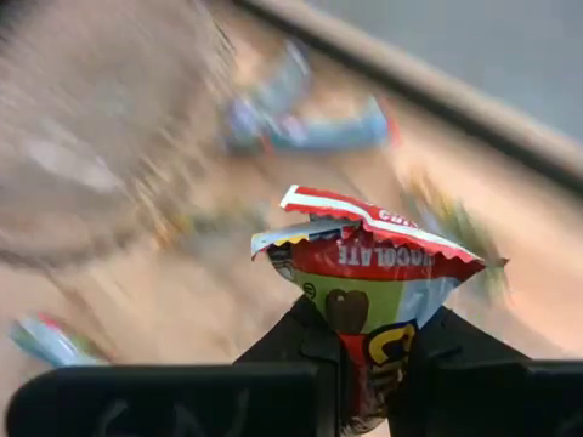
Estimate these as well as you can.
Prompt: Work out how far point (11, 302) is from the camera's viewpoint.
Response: It's about 42.7 centimeters away.

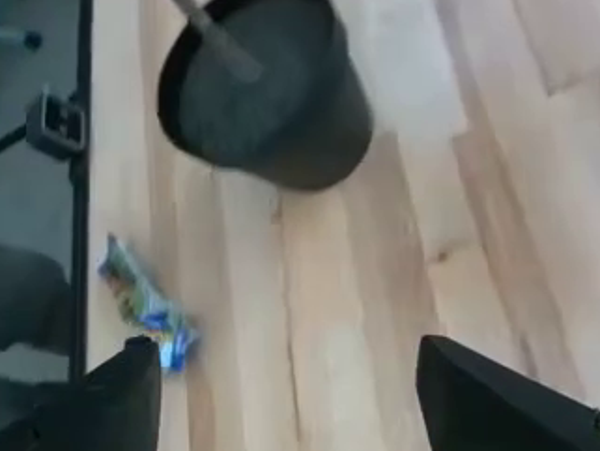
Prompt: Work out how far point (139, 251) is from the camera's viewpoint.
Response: It's about 47.3 centimeters away.

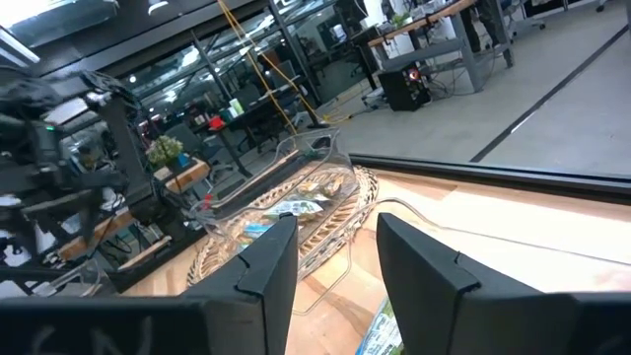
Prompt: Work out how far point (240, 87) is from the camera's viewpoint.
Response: It's about 479.1 centimeters away.

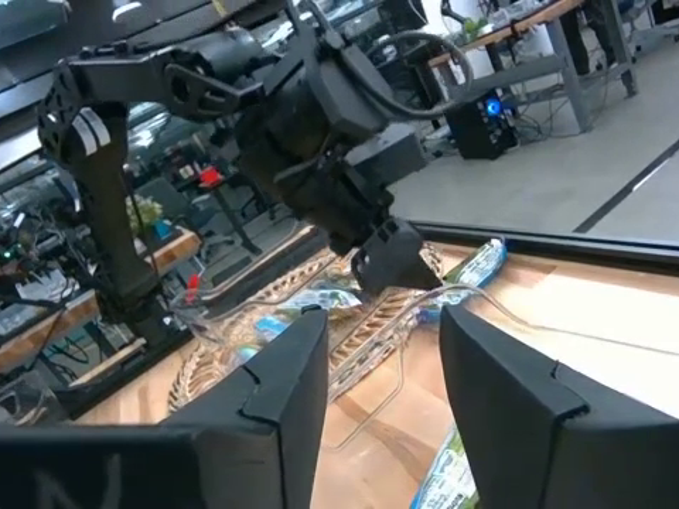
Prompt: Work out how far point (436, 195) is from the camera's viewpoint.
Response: It's about 359.8 centimeters away.

